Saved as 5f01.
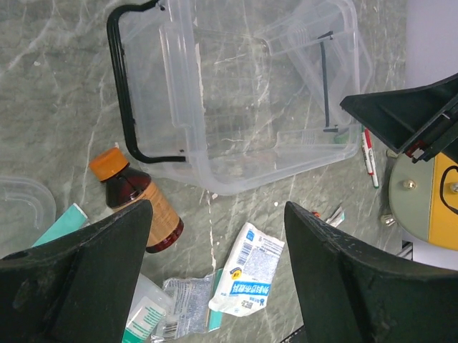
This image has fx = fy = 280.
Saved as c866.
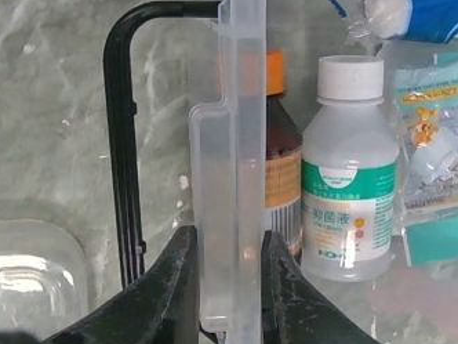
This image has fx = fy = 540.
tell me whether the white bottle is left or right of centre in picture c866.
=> Right.
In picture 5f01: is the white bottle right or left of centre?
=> Left.
